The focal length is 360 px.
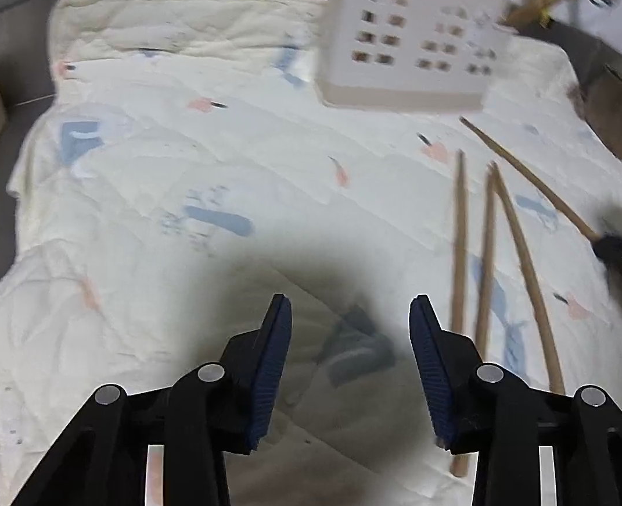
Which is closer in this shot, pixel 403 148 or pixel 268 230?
pixel 268 230

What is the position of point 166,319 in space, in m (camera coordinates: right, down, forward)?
(-0.076, 0.036, 0.177)

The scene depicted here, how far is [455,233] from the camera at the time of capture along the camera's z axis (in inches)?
9.22

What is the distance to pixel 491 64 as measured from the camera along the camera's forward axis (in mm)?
299

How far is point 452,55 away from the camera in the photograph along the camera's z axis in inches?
10.97

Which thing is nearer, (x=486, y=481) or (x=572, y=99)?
(x=486, y=481)

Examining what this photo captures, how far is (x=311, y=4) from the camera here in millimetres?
310

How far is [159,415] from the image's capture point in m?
0.074

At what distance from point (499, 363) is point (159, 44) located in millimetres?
392

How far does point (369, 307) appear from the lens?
0.196 m

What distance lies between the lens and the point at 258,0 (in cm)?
28.7

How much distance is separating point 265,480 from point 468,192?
24.3 cm

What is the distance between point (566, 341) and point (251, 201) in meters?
0.230

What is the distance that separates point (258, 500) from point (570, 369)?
0.194 metres

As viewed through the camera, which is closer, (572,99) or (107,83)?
(107,83)

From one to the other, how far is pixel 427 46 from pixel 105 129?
288 millimetres

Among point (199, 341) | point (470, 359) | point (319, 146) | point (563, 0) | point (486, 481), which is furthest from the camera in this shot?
point (563, 0)

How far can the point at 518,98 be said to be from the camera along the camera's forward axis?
1.287 ft

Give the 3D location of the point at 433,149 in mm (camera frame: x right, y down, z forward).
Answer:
(105, -88, 286)

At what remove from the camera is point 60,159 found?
22.4 centimetres

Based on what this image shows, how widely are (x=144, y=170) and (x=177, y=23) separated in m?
0.166

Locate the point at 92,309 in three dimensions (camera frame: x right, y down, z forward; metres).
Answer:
(-0.122, 0.034, 0.170)

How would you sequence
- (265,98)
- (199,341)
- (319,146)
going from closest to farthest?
(199,341), (319,146), (265,98)
